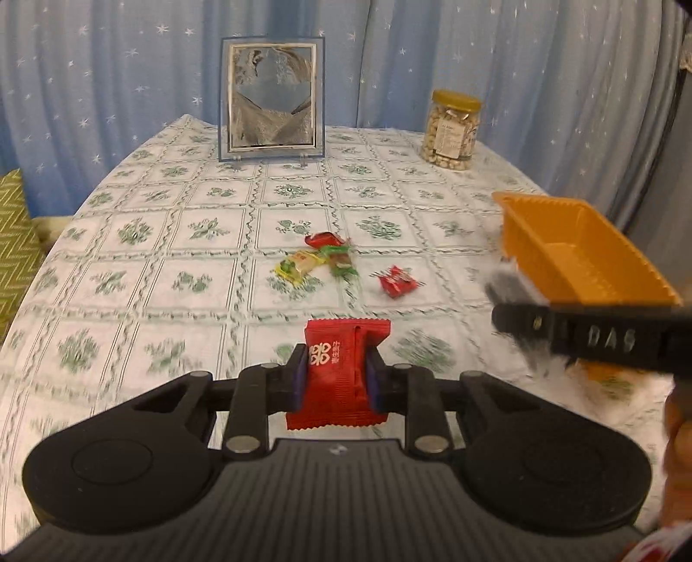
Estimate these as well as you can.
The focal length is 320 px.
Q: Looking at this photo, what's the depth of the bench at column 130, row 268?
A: It's 29.1 centimeters away.
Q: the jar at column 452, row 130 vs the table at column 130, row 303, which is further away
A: I think the jar.
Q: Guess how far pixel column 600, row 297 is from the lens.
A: I'd say 32.1 centimeters.
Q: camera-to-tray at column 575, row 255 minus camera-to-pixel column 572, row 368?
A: It's 14.5 centimeters farther away.
